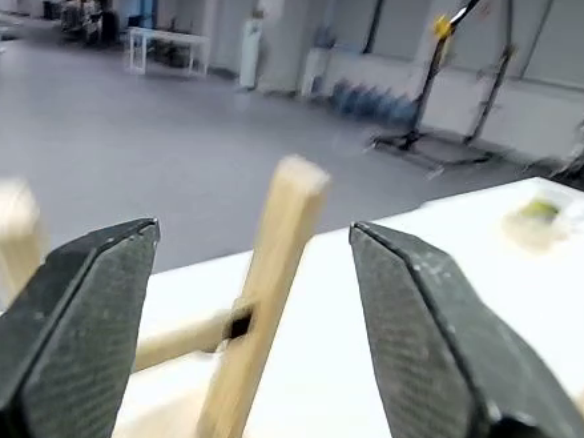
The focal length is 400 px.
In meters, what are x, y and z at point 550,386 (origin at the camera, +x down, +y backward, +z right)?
(0.022, -0.055, 0.034)

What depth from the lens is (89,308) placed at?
0.210 ft

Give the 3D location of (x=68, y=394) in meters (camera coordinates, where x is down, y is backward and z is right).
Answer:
(0.026, -0.057, -0.033)

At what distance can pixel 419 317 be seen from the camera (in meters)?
0.065

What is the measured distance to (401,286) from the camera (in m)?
0.072

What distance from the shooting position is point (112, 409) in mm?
73

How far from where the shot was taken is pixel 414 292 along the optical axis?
0.067 m

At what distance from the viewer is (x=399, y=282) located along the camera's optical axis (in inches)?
2.86

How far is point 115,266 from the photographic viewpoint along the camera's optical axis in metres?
0.075

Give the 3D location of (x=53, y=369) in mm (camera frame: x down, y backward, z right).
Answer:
(21, -54, -33)

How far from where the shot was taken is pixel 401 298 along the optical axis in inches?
2.82

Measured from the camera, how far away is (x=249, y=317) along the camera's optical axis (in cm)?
23.3
